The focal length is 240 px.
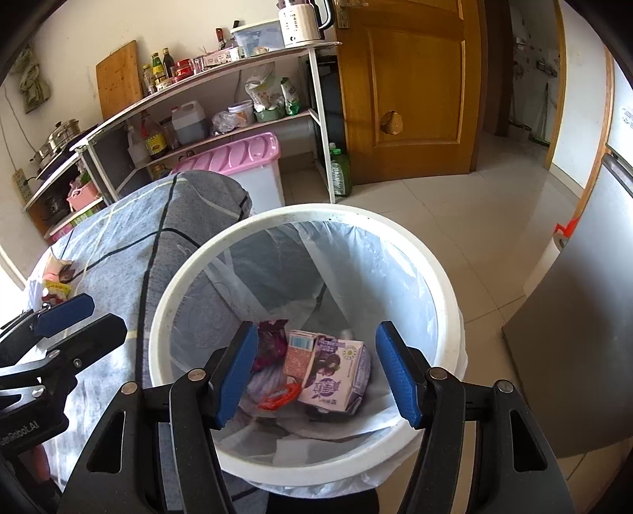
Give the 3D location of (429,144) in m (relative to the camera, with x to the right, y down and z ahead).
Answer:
(0.587, -0.627, 1.040)

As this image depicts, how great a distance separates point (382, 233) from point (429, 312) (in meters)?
0.084

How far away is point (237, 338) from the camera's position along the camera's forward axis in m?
0.098

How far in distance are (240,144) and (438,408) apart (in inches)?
46.57

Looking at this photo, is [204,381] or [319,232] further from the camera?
[319,232]

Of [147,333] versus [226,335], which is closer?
[147,333]

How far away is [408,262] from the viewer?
0.197 metres

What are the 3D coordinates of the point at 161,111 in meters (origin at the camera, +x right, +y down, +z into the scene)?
(-0.787, -0.792, 0.875)

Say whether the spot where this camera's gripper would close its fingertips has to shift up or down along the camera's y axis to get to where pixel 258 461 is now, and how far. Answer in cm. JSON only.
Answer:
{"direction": "down", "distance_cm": 7.6}

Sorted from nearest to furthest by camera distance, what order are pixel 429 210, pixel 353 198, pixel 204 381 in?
1. pixel 204 381
2. pixel 429 210
3. pixel 353 198

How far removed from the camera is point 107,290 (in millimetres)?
208

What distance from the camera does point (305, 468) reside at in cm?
9.5

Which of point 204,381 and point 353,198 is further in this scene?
point 353,198

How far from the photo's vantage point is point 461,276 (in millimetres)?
765

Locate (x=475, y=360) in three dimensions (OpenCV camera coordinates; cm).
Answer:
(47.2, 27.6, 56.3)

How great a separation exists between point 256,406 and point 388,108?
116.9 cm

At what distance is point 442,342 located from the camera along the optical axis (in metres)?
0.134

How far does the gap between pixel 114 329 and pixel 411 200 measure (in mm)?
1179

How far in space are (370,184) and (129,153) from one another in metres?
1.328

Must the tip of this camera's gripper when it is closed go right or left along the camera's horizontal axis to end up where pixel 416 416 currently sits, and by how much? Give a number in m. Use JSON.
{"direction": "right", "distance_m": 0.031}

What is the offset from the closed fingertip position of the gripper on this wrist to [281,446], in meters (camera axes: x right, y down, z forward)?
(-0.024, 0.087, 0.004)

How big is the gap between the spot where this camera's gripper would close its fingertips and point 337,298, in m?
0.161

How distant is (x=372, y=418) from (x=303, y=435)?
87 millimetres

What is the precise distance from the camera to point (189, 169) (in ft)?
3.018

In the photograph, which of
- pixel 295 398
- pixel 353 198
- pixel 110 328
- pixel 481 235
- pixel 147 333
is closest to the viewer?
pixel 110 328

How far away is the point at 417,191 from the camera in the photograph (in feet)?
3.662

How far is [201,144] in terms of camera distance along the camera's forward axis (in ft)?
3.262
